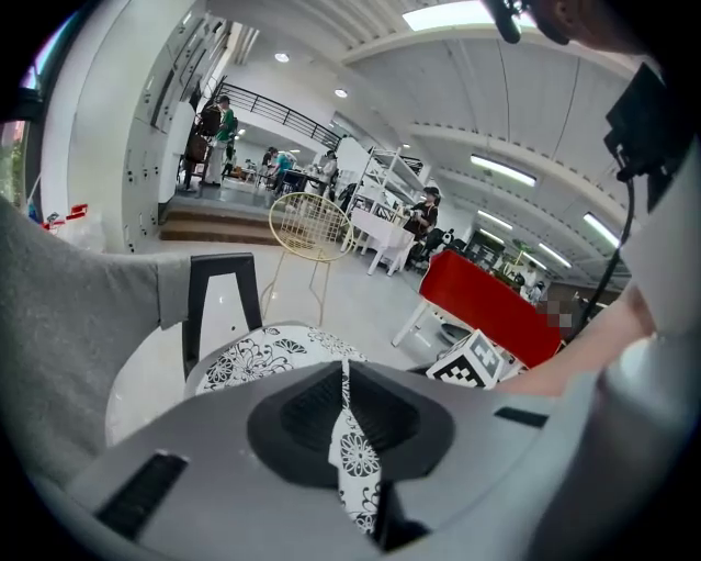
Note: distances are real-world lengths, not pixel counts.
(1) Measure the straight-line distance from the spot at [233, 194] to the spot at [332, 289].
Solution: 249 centimeters
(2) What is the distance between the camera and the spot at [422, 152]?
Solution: 311 centimeters
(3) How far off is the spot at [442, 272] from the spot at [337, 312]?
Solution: 80 centimeters
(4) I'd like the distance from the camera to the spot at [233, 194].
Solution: 227 centimeters
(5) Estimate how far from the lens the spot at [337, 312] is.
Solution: 128 centimeters
